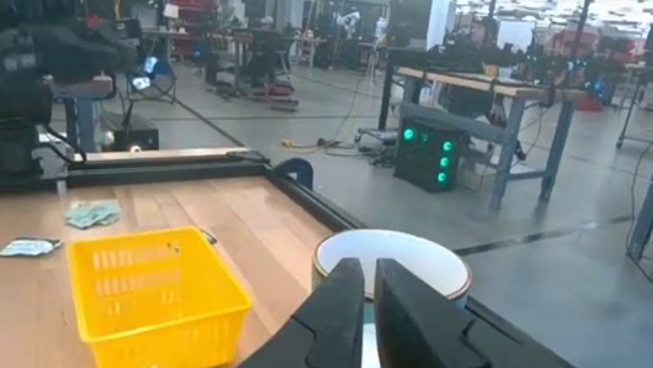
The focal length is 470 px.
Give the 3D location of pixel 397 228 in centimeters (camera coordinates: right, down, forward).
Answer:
(42.0, 26.7, 281.1)

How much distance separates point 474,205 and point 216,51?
2.884 meters

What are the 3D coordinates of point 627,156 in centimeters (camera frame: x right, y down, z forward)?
(249.4, -22.0, 393.6)

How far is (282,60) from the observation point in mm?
4734

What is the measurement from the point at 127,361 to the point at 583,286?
2.555 m

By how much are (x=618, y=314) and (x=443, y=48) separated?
208.8 cm

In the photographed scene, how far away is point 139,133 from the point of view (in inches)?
104.31

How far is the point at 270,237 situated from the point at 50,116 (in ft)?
1.162

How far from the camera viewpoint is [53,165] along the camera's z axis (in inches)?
26.93

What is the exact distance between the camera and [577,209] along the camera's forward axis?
11.346 feet

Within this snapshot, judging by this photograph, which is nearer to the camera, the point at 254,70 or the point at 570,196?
the point at 570,196

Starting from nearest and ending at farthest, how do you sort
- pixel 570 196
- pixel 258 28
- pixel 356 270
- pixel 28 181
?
pixel 356 270 → pixel 28 181 → pixel 570 196 → pixel 258 28

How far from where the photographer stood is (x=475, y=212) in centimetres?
324.1

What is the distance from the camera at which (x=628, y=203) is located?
11.574ft

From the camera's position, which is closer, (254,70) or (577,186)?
(577,186)

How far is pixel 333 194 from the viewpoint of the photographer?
324.4 cm

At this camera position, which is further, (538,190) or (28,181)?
(538,190)

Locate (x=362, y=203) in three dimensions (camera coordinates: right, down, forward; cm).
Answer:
(23.7, 13.5, 315.8)

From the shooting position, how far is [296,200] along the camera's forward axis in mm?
712

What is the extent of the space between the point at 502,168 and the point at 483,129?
30.8 centimetres

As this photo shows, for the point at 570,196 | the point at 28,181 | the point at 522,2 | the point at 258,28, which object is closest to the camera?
the point at 28,181

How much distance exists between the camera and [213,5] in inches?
180.59

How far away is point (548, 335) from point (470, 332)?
7.076 ft
